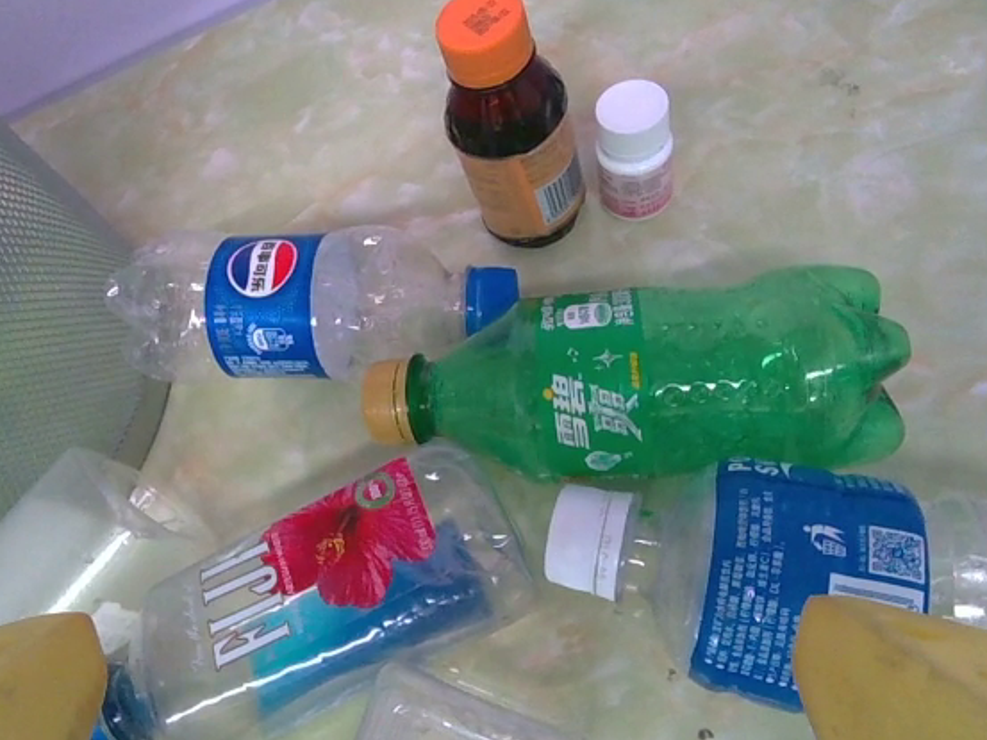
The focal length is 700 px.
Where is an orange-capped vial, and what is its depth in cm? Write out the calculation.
Pixel: (505, 115)
Opposite edges: (446, 128), (565, 105)
Apparent size = sqrt((565 - 446)^2 + (128 - 105)^2) = 121 px
Actual size: about 4.1 cm
Distance = focal length * actual size / apparent size = 700 * 4.1 / 121 = 23.7 cm
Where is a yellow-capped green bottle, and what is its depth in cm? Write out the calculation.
Pixel: (625, 382)
Opposite edges: (363, 394), (905, 361)
Apparent size = sqrt((905 - 363)^2 + (394 - 361)^2) = 543 px
Actual size: about 15.8 cm
Distance = focal length * actual size / apparent size = 700 * 15.8 / 543 = 20.4 cm
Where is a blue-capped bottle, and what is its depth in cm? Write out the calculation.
Pixel: (327, 305)
Opposite edges: (312, 236), (314, 375)
Apparent size = sqrt((314 - 312)^2 + (375 - 236)^2) = 139 px
Actual size: about 5.1 cm
Distance = focal length * actual size / apparent size = 700 * 5.1 / 139 = 25.7 cm
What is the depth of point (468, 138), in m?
0.241
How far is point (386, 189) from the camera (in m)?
0.329
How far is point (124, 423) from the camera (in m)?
0.287
